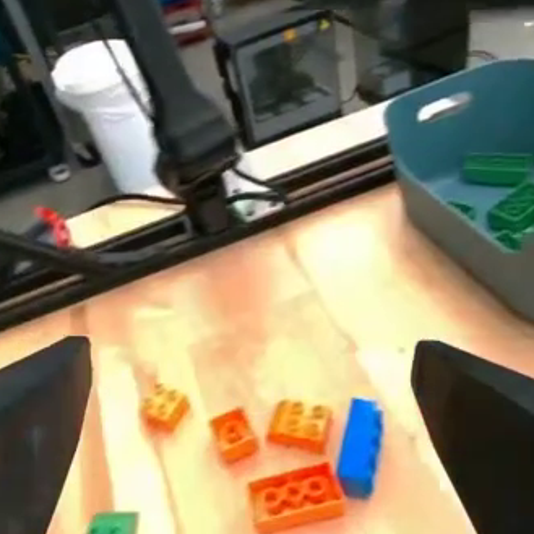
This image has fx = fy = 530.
### In a horizontally mirrored copy of this shot, the blue block @ column 362, row 434 sits on which side of the green block @ column 114, row 525, left or right?
left

### Measured horizontally, which is nearer the right border of the photo: the orange block @ column 294, row 497 or the green block @ column 114, row 525?
the orange block

